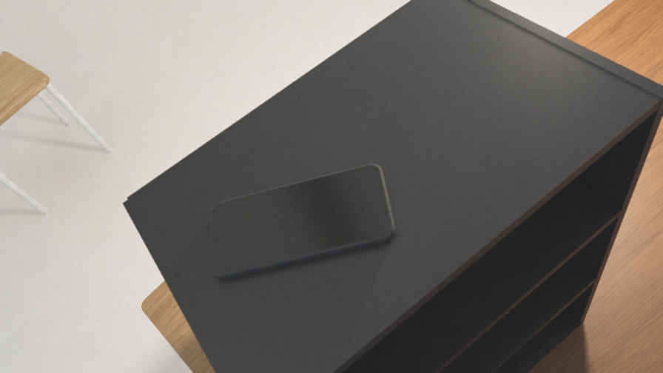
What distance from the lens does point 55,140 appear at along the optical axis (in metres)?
2.549

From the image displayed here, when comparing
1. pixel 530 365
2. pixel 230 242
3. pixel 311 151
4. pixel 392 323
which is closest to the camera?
pixel 392 323

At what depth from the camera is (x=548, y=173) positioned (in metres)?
0.400

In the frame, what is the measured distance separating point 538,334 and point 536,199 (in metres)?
0.515

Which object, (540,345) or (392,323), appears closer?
(392,323)

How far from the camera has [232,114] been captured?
2331mm

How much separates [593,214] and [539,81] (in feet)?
0.603

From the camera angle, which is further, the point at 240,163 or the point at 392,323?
the point at 240,163

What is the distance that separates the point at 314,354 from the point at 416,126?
8.45 inches

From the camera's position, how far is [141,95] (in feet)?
8.469

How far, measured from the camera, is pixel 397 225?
408mm

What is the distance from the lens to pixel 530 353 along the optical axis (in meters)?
0.807

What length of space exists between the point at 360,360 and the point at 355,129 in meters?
0.235

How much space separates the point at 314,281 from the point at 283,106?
0.198 meters

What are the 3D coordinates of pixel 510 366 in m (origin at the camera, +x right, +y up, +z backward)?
(0.277, -0.279, -0.804)

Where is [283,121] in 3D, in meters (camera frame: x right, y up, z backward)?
(-0.047, 0.063, -0.505)

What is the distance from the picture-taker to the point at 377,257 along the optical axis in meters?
0.396

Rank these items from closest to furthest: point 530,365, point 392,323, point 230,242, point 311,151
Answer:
point 392,323, point 230,242, point 311,151, point 530,365

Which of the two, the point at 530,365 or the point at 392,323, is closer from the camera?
the point at 392,323

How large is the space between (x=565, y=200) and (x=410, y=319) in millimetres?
216

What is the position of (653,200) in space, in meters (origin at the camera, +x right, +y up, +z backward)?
(0.565, -0.025, -0.909)

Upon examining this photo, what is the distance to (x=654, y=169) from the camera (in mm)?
942

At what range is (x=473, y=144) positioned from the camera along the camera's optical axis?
0.433 metres
